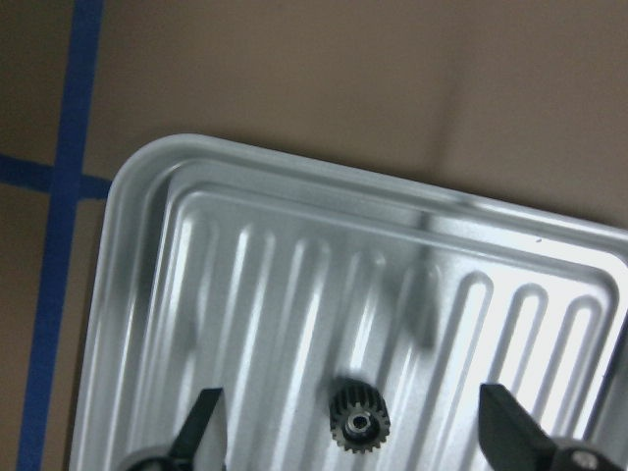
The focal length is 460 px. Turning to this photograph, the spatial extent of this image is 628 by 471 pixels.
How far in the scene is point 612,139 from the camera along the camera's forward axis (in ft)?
0.51

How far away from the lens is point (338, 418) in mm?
161

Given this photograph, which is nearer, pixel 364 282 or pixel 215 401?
pixel 215 401

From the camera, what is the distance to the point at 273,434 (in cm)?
17.6

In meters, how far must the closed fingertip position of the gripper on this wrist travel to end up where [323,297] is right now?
0.04

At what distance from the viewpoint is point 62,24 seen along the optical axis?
153 millimetres

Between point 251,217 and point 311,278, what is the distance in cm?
3.1

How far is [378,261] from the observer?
164 millimetres

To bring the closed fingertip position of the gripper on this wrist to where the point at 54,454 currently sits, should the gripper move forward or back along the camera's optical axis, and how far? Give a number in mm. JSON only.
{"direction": "forward", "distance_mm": 20}

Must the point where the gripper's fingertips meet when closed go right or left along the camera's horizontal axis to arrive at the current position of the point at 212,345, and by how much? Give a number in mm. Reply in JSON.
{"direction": "left", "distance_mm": 50}

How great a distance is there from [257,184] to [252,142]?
15mm

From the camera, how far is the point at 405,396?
0.17 meters

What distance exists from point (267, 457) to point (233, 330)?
5.3 cm

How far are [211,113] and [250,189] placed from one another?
0.03 m

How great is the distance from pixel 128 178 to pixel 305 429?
0.368ft

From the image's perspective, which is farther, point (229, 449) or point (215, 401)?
point (229, 449)

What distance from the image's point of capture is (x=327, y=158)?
0.16 m

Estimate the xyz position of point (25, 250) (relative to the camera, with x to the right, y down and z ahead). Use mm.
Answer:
(-107, 6, 167)

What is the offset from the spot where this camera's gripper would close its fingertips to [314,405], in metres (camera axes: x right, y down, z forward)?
(-0.012, 0.007, 0.013)

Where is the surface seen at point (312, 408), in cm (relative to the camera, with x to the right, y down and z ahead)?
(-0.1, 6.6, 17.4)

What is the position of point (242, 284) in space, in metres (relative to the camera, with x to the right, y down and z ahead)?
(-0.027, 0.018, 0.166)

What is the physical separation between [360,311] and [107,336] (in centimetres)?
9.1

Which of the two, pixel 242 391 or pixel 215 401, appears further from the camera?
pixel 242 391

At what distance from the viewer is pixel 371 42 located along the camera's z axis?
15.3 centimetres

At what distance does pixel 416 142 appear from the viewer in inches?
6.21
